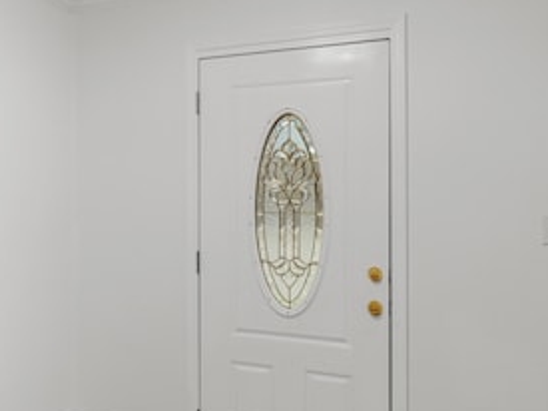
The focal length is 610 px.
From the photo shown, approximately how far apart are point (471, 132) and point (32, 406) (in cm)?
248

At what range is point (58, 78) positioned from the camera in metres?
3.16

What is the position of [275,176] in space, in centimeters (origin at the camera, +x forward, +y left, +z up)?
(296, 0, 14)

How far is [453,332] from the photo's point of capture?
2.71 meters

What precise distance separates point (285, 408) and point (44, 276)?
1395 millimetres

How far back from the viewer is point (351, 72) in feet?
9.23

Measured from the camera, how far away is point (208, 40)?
3.03 m

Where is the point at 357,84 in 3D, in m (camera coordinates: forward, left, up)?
(2.81, -0.37, 0.55)

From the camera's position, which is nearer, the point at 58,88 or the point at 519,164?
the point at 519,164

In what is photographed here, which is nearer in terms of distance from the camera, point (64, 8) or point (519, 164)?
point (519, 164)

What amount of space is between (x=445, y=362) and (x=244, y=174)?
1238 millimetres

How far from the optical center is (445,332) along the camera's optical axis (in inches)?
107

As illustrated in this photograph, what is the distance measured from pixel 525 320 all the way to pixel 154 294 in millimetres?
1738

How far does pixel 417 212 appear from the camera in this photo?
275 cm

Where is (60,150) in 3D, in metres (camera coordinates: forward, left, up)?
(3.19, 1.17, 0.30)

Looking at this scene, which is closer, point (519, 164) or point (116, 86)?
point (519, 164)

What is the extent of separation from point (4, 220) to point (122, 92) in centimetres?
92

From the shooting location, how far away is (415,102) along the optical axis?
274 cm

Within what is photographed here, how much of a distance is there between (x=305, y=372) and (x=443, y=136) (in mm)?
1250

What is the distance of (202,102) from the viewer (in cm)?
306

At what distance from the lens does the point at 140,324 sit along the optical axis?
319 cm
